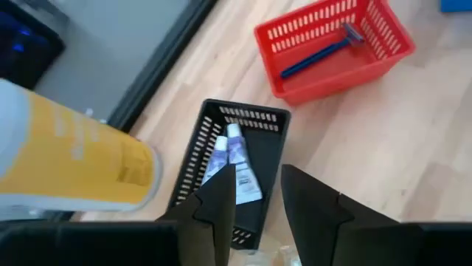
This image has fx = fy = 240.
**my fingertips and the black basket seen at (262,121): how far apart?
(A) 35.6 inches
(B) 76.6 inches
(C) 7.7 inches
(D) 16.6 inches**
C

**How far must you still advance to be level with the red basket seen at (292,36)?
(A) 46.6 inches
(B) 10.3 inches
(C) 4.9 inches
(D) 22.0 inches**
B

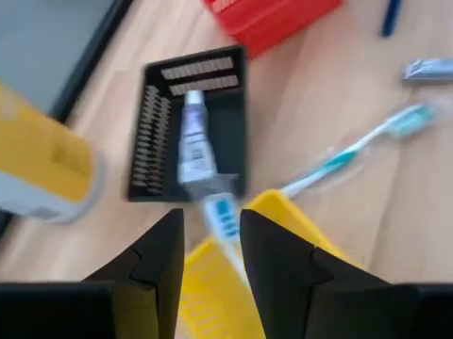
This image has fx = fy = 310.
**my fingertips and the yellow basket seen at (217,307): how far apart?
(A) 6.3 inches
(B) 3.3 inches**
A

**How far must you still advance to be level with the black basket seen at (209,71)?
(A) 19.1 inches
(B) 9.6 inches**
B

